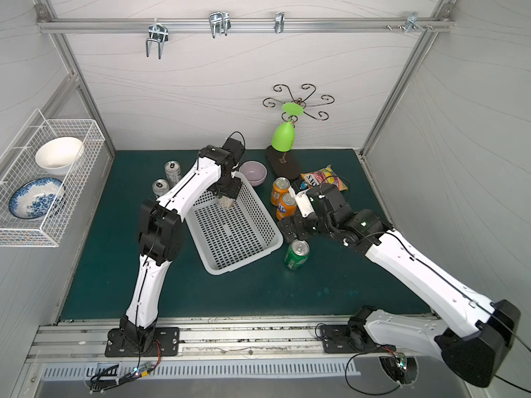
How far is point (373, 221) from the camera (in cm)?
52.3
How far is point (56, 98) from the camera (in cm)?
83.8
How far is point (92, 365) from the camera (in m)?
0.717
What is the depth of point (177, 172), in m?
0.993
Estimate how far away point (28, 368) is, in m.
0.716
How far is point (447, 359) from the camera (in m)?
0.447
